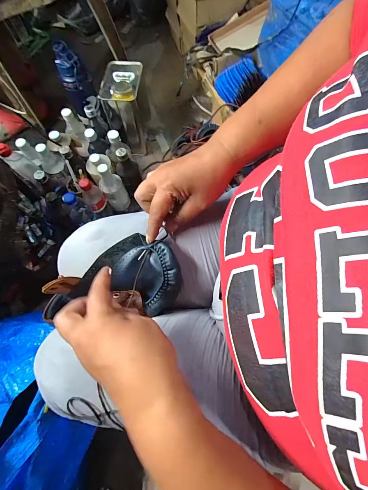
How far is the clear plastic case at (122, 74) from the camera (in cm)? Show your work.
Endpoints: (101, 81), (140, 80)
Real size ≈ 11.4 cm
Apparent size = √((140 − 101)² + (81 − 80)²) = 39 px
Focal length ≈ 260 px
Depth = focal length × real size / apparent size = 260 × 11.4 / 39 = 76.0 cm
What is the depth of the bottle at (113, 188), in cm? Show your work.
Endpoints: (99, 165), (127, 210)
Real size ≈ 16.2 cm
Apparent size = √((127 − 99)² + (210 − 165)²) = 53 px
Depth = focal length × real size / apparent size = 260 × 16.2 / 53 = 79.5 cm
